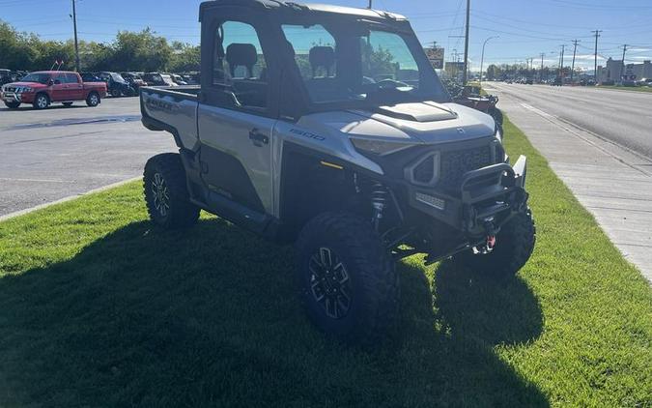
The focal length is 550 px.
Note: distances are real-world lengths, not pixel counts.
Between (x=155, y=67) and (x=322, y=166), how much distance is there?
78884 mm

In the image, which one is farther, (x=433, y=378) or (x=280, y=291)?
(x=280, y=291)

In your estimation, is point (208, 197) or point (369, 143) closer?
point (369, 143)

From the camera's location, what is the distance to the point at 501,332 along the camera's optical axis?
13.1 feet

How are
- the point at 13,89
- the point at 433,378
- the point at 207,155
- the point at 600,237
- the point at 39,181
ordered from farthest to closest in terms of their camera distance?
the point at 13,89 → the point at 39,181 → the point at 600,237 → the point at 207,155 → the point at 433,378

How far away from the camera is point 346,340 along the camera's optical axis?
3727mm

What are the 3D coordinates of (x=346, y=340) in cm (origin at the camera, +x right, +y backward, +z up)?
(14, -373, -93)

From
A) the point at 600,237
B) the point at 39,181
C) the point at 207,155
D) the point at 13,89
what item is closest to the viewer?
the point at 207,155

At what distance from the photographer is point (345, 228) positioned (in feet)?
12.0

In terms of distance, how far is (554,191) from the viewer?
837 cm

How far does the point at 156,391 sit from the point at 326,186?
6.29ft

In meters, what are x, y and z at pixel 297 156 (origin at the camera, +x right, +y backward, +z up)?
(-0.21, -4.10, 0.36)

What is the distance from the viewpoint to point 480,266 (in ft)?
16.3

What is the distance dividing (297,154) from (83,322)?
6.58ft

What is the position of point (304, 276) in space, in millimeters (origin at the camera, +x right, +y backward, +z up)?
(-156, -4031, -536)

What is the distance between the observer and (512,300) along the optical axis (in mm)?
4523

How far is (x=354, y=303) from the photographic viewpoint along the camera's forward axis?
11.8 feet

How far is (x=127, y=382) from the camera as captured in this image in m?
3.32

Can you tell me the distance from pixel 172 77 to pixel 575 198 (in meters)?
51.8

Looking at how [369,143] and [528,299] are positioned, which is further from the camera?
[528,299]

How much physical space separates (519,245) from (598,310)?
79 cm

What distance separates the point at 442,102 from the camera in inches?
191

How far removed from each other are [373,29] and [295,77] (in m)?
1.17
